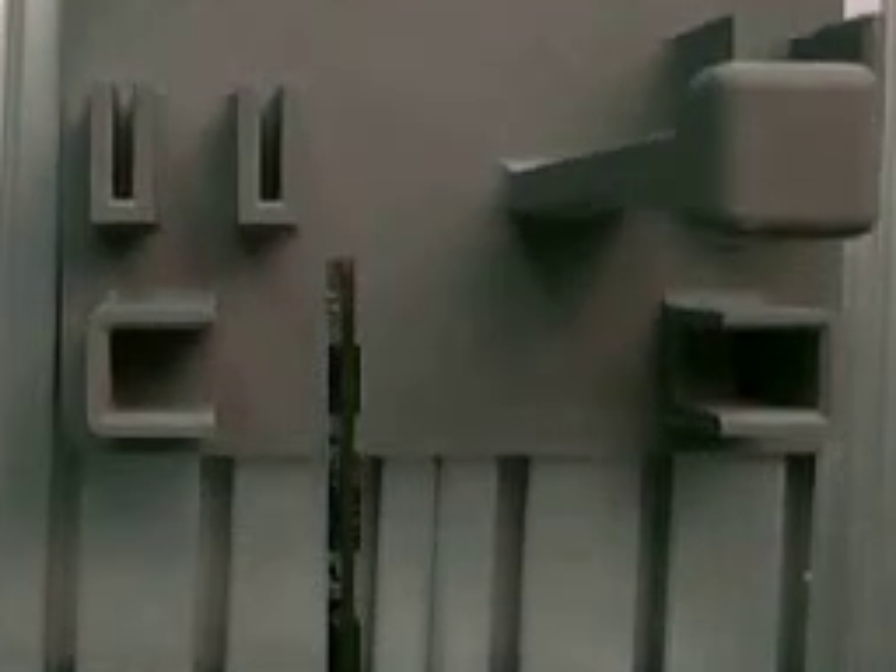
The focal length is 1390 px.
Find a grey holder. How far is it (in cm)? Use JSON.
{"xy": [152, 393], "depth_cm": 34.4}
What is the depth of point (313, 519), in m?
0.366
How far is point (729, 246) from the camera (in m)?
0.366
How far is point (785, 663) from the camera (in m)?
0.376
